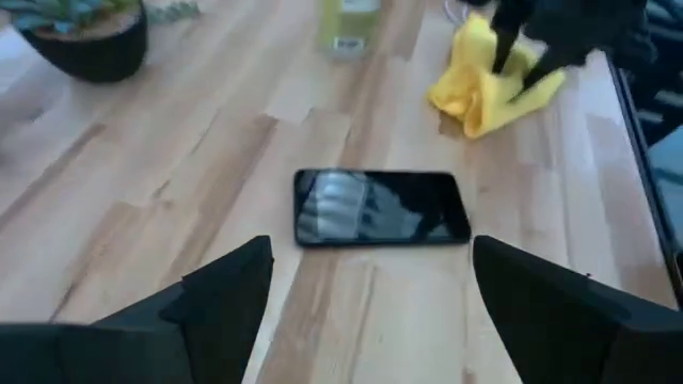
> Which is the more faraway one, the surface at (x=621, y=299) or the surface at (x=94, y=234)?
The surface at (x=94, y=234) is the farther one.
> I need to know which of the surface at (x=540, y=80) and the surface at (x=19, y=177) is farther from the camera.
The surface at (x=540, y=80), by depth.
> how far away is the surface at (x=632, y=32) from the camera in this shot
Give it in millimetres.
The camera is 280 mm from the surface at (x=632, y=32).
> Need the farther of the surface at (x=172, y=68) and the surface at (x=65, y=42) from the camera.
Farther: the surface at (x=172, y=68)
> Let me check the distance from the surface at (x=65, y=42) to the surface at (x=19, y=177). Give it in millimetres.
115 mm or so.
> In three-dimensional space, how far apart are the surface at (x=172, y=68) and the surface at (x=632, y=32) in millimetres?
430 mm or so.
